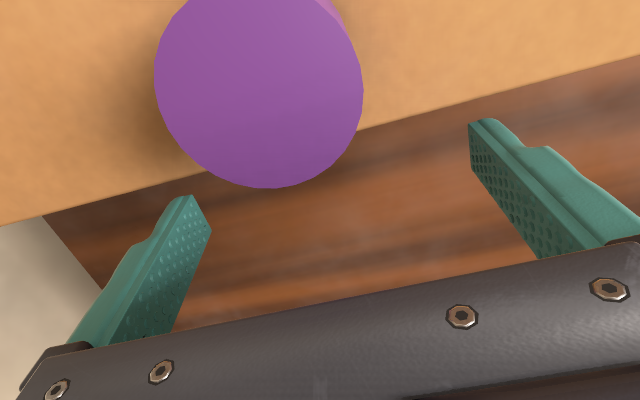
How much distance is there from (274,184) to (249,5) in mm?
39

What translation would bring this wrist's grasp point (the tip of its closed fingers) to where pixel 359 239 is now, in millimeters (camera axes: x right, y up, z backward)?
(22, -33, -92)

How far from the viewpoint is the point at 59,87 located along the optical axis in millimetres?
128

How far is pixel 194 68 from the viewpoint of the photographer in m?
0.076

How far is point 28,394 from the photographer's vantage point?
0.068 m

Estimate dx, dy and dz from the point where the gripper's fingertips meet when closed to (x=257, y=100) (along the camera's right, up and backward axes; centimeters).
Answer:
(-1.7, 1.3, 7.4)

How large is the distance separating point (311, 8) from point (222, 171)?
0.041 meters

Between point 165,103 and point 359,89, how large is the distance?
41 millimetres

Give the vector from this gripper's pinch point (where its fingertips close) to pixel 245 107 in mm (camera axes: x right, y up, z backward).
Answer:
(-19, 12, 73)

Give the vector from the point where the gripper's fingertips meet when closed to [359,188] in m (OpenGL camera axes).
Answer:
(0.020, -0.001, -0.072)

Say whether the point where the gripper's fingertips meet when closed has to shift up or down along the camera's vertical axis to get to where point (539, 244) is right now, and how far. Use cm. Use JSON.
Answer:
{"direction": "down", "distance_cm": 1.9}

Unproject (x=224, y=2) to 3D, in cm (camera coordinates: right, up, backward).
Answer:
(-1.8, 3.7, -7.0)

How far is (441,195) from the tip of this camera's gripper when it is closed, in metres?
0.102

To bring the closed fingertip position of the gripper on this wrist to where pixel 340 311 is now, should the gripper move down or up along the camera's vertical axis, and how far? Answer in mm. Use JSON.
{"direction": "down", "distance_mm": 27}

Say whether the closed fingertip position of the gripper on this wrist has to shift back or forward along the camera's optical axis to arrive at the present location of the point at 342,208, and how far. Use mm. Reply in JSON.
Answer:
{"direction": "forward", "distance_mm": 79}

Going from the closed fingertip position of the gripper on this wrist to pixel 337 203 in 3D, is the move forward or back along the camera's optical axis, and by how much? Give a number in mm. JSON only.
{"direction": "forward", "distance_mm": 77}

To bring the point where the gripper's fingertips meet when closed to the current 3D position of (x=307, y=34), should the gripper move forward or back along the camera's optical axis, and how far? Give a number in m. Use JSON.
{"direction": "back", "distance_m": 0.080}

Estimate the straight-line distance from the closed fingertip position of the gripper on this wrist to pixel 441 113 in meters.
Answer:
0.086

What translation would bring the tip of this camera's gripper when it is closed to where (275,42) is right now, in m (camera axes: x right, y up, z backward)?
(-0.012, 0.023, 0.079)

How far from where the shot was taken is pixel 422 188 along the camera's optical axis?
22.4 centimetres
